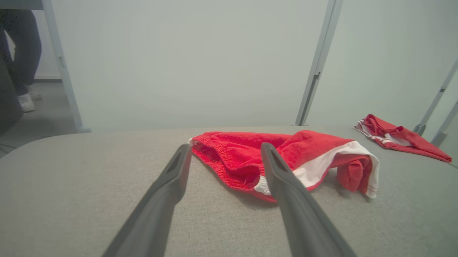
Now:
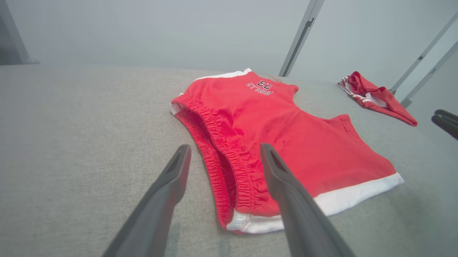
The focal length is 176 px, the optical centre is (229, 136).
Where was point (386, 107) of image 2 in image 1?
[411, 145]
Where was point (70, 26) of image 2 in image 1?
[118, 100]
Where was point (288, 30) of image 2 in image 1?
[297, 84]
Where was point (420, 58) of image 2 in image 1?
[441, 90]
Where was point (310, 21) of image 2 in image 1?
[317, 75]
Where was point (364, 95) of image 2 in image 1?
[383, 136]
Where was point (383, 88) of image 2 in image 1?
[401, 128]
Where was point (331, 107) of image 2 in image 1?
hidden
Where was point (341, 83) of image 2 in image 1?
[358, 126]
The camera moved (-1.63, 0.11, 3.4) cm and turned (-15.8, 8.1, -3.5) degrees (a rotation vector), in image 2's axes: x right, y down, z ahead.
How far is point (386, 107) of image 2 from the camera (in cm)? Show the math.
Match in image 1: (411, 145)
Lens distortion: too large to triangulate
Estimated depth ≈ 48.0 cm
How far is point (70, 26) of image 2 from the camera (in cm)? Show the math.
Match in image 1: (118, 100)
Lens distortion: too large to triangulate
Estimated depth ≈ 49.8 cm
